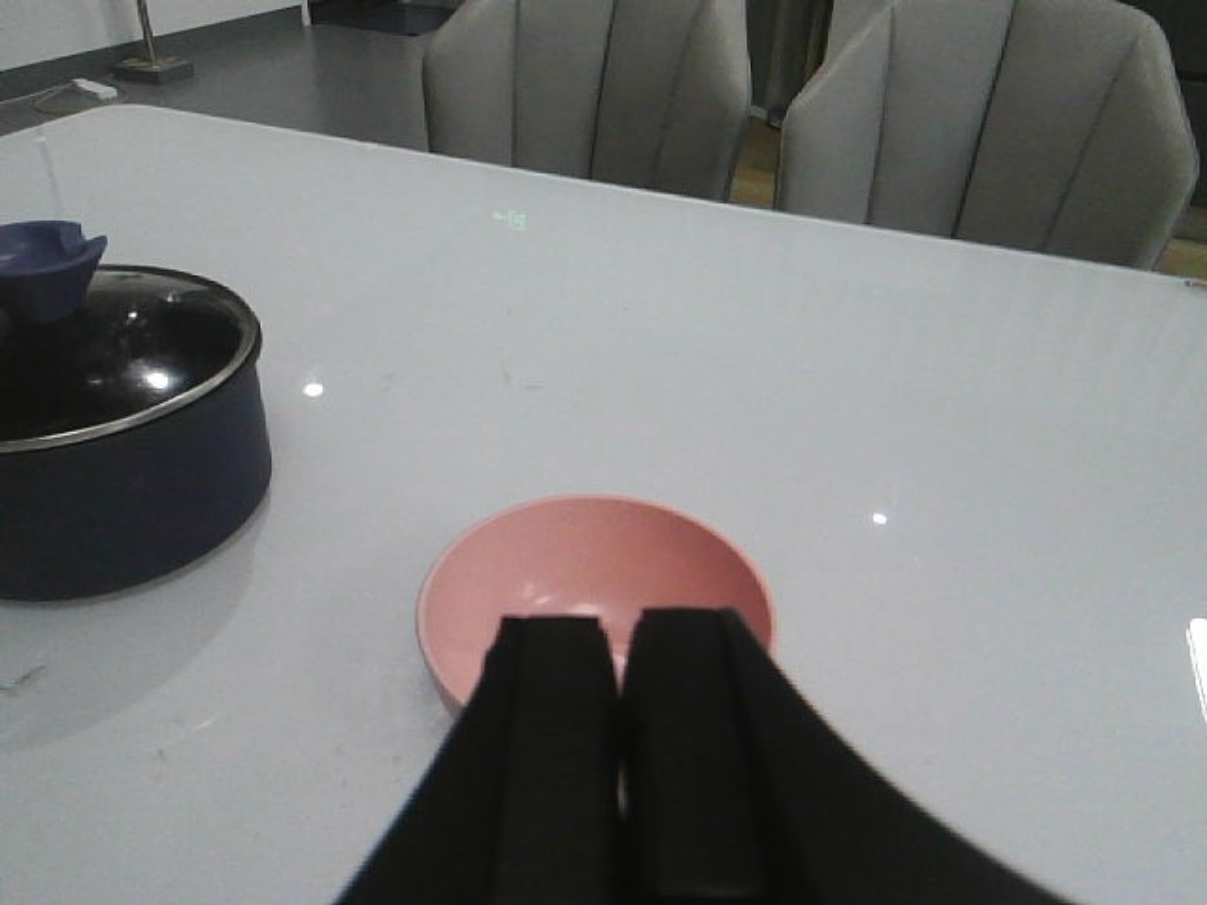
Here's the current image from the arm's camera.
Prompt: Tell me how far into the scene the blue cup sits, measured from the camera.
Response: 39.9 centimeters.

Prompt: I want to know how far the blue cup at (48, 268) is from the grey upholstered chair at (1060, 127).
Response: 110.7 centimeters.

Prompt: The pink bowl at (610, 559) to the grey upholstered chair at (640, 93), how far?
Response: 102.6 centimeters.

